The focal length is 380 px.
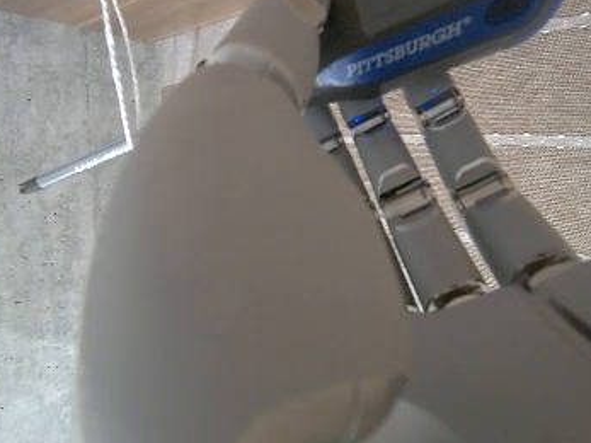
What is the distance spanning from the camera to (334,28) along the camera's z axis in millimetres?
109

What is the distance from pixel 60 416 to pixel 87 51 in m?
0.775

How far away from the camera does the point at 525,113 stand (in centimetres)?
41.2

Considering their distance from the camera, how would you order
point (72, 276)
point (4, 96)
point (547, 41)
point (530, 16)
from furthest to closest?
point (72, 276) → point (4, 96) → point (547, 41) → point (530, 16)

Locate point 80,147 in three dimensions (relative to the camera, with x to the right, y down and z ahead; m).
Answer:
(-0.493, -0.156, 0.841)

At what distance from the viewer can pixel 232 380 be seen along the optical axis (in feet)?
0.134

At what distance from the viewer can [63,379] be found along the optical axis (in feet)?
2.784

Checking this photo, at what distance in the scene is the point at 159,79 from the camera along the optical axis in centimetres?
89.5

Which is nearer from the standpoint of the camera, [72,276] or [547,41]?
[547,41]

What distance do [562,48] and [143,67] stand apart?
2.779ft

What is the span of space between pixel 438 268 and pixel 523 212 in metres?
0.027

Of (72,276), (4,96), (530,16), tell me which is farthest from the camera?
(72,276)

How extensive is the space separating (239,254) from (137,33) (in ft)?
3.040

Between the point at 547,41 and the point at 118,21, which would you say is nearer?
the point at 547,41

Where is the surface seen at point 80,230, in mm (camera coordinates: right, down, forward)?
(-500, 20, 853)

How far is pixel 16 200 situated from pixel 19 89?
0.211 meters

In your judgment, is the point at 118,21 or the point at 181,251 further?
the point at 118,21

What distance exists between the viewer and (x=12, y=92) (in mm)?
747

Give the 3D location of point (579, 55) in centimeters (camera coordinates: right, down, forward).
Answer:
(27.2, -14.7, 37.8)

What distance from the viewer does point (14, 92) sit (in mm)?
749

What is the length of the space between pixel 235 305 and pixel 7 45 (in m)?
0.960

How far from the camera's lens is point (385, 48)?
10.8 centimetres

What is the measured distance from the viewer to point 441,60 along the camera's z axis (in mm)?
116
